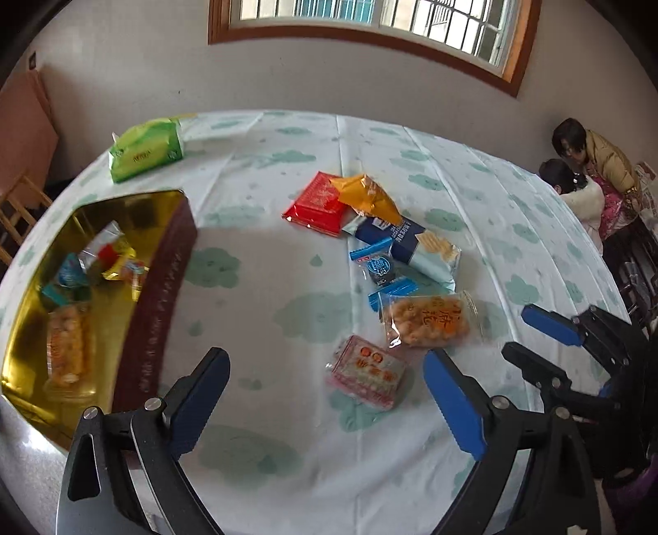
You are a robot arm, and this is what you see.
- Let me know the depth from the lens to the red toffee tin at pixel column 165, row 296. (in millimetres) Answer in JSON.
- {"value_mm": 168}
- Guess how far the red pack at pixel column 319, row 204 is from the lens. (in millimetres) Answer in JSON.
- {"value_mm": 263}
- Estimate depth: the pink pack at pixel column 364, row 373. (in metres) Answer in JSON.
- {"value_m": 0.151}
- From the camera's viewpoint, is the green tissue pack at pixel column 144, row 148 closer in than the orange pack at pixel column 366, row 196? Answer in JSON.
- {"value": false}
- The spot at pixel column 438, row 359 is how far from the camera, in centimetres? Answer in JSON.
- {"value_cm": 9.9}
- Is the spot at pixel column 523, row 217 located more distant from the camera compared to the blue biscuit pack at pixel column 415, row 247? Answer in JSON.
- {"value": true}
